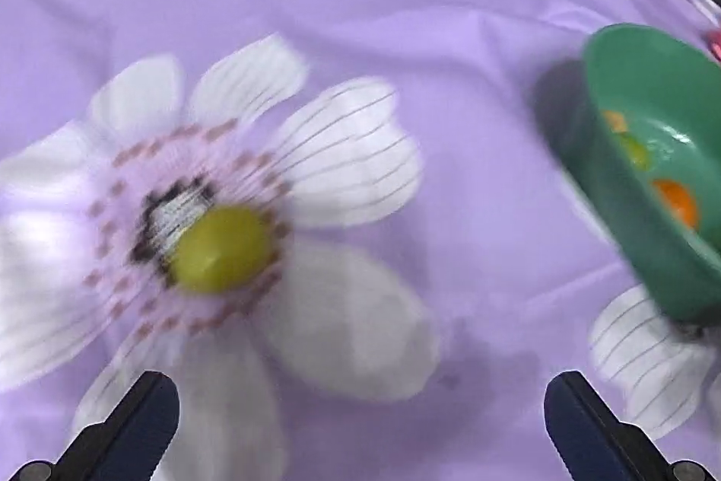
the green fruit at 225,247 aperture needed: 0.04 metres
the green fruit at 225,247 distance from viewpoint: 0.18 metres
